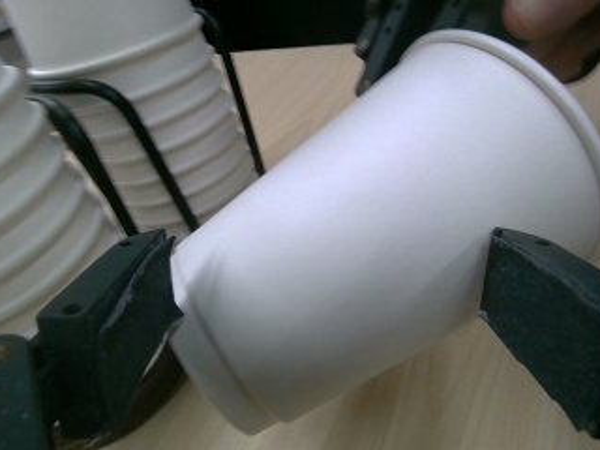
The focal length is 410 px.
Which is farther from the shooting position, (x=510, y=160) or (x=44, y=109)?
(x=44, y=109)

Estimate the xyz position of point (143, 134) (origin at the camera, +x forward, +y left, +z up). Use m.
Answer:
(0.183, 0.072, 0.042)

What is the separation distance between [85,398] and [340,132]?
85 mm

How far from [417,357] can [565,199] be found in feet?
0.332

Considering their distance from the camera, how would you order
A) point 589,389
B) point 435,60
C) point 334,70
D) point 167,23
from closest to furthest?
point 589,389 < point 435,60 < point 167,23 < point 334,70

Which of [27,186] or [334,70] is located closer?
[27,186]

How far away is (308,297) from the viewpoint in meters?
0.106

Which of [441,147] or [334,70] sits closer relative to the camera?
[441,147]

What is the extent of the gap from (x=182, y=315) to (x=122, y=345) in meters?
0.031

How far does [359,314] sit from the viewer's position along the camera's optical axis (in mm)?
107

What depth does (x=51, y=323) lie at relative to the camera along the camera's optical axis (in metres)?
0.060

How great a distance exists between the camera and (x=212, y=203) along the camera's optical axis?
8.99 inches

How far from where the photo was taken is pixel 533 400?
0.163 meters

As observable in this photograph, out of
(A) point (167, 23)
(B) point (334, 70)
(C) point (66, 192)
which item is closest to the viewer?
(C) point (66, 192)

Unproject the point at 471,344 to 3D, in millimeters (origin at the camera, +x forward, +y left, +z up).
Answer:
(186, -77, -54)

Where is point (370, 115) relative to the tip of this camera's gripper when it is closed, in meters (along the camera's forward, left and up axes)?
(0.004, -0.014, 0.039)

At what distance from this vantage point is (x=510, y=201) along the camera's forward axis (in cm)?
10.1

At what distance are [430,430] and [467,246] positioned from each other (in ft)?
0.335

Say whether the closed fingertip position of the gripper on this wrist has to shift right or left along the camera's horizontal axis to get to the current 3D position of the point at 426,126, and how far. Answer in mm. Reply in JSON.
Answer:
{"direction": "right", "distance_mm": 29}

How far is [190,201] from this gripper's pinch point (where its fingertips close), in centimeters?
12.7

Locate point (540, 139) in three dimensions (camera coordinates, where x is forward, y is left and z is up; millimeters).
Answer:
(112, -65, 23)

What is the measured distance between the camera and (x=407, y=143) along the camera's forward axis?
10.0 centimetres

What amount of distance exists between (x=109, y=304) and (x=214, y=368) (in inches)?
2.24

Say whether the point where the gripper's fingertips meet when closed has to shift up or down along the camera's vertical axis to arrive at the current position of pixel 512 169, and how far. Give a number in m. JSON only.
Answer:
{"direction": "up", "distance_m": 0.022}

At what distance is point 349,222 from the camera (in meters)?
0.099

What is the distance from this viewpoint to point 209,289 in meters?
0.102

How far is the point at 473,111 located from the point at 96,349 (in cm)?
10.8
